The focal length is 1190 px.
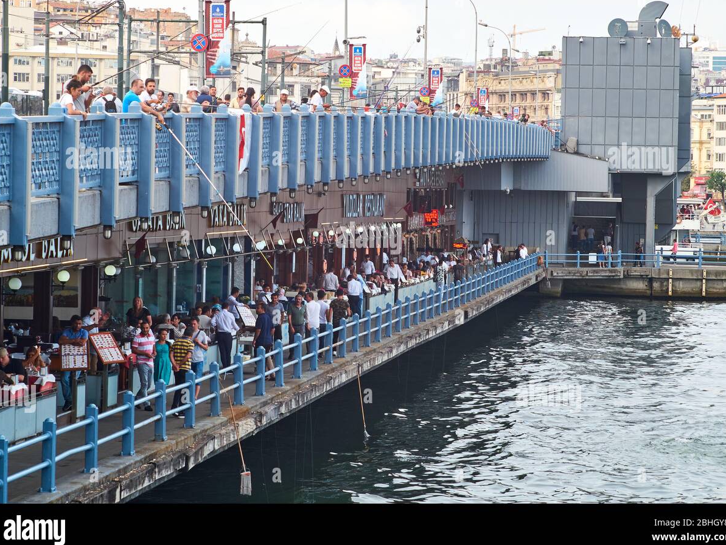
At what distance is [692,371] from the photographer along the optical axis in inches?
1444

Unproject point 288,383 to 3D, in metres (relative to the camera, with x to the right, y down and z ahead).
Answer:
(-1.44, 2.13, 22.92)

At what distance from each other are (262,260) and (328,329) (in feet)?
26.2

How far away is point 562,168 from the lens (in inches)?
2331

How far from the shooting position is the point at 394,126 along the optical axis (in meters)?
33.6

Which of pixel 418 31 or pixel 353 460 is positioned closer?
pixel 353 460

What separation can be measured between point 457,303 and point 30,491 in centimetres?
2600

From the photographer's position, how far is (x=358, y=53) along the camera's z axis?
39.4 m

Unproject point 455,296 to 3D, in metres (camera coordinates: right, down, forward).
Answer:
(3.03, 0.78, 39.08)

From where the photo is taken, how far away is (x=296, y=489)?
69.9 feet

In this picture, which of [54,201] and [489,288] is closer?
[54,201]

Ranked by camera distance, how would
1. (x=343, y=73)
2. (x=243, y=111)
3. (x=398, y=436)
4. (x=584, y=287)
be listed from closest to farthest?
(x=243, y=111) < (x=398, y=436) < (x=343, y=73) < (x=584, y=287)

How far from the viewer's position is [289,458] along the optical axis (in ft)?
76.0

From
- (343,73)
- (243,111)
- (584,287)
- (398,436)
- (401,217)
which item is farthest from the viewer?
(584,287)

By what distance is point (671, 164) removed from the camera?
198 ft

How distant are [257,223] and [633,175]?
35208 mm

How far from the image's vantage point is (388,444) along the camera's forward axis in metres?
25.3

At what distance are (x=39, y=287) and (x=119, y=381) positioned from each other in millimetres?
4206

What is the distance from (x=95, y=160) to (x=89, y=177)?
25 cm

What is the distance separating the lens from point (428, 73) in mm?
49074

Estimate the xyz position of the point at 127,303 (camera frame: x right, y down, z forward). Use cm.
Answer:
(-507, 67, 2572)

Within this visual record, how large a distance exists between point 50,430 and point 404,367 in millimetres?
22141

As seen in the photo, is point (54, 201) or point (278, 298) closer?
point (54, 201)
